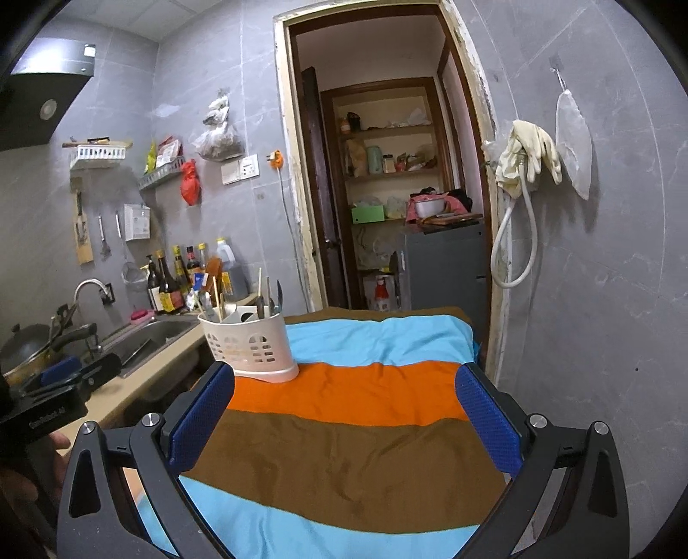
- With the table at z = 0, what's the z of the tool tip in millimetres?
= 204
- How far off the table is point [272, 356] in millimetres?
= 55
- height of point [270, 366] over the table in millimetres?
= 33
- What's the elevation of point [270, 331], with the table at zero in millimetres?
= 102
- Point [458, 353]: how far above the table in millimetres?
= 0
